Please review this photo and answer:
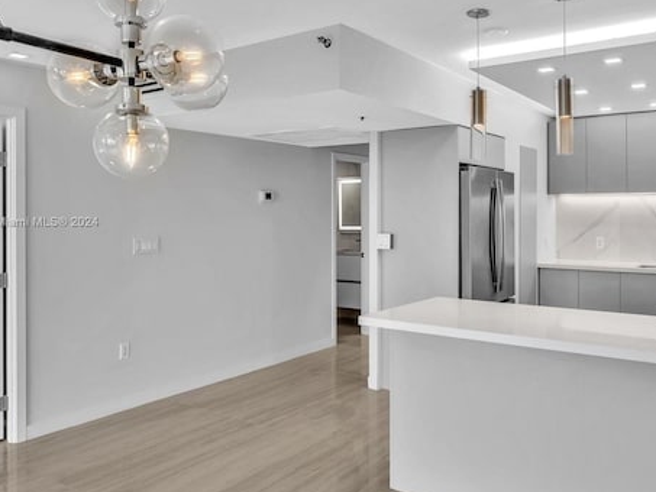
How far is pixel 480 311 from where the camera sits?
305cm

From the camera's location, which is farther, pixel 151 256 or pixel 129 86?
pixel 151 256

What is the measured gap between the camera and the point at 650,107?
4783mm

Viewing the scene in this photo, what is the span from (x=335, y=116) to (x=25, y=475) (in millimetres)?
2849

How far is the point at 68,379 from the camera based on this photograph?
14.3 ft

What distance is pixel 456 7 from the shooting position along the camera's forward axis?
304 centimetres

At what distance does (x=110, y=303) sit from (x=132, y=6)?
3422 mm

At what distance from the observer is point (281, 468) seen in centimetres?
354

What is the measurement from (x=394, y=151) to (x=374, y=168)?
0.22 meters

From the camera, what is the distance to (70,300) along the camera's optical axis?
4.34m

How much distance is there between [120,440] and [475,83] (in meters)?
3.60

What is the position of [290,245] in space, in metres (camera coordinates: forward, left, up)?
(5.98, 0.36, 0.01)

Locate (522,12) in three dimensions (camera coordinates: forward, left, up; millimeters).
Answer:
(3085, -1031, 1243)

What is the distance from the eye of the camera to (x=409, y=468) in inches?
124

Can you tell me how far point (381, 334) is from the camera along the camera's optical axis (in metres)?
4.93

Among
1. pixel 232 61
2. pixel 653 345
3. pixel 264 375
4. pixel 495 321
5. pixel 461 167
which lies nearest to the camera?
pixel 653 345

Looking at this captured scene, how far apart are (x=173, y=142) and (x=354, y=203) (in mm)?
3724

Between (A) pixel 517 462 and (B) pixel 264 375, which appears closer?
(A) pixel 517 462

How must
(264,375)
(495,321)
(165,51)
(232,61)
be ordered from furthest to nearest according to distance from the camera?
(264,375) → (232,61) → (495,321) → (165,51)

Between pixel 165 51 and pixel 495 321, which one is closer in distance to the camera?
pixel 165 51

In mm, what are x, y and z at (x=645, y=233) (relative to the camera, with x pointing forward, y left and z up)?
(5826, -3189, 122)

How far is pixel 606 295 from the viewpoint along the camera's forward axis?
5.50 meters

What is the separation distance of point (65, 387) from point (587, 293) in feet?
14.8
